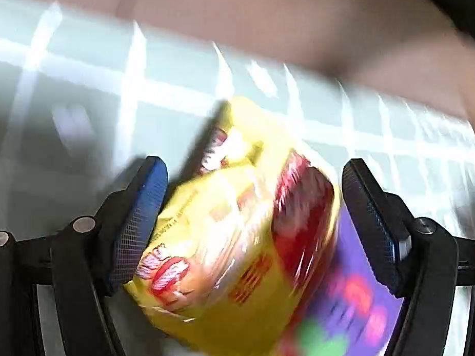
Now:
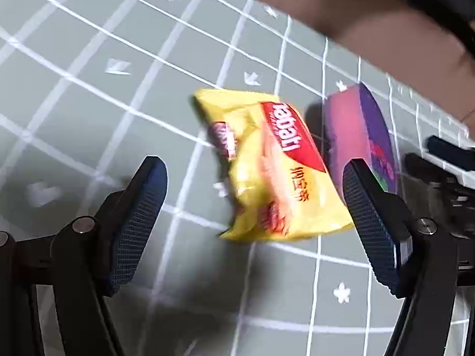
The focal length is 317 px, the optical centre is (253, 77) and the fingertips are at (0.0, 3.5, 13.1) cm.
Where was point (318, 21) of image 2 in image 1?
[328, 62]
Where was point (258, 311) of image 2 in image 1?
out of view
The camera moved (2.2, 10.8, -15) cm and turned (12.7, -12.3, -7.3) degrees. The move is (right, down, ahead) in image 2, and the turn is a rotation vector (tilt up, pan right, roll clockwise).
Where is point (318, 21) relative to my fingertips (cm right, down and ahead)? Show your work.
In image 1: (328, 62)
Lens distortion: small
Without the rotation = (328, 62) rotated by (-12.7, 12.3, 7.3) degrees = (404, 150)
Shift in y = 150 - 21 = 129 px
Pixels from centre = 150 - 77 = 73 px
Depth = (focal length * move down - pixels from centre * move ahead) / shift = (317 * 10.8 - 73 * (-15)) / 129 = (3423.6 - (-1095)) / 129 = 4518.6 / 129 = 35.0 cm
Right of the camera ~ 7.4 cm
Down from the camera ~ -6.3 cm
From the fingertips = (right, down, depth) - fingertips = (7.4, -6.3, 35.0) - (0.0, 3.5, 13.1) = (7.4, -9.8, 21.9) cm
Between the fingers? no
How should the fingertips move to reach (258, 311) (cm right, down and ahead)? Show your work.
In image 1: out of view, so can't triangulate
Estimated depth ~ 13.7 cm
Right of the camera ~ 0.3 cm
Down from the camera ~ 12.6 cm
From the fingertips = (right, down, depth) - fingertips = (0.3, 12.6, 13.7) - (0.0, 3.5, 13.1) = (0.3, 9.1, 0.6) cm
Between the fingers? no
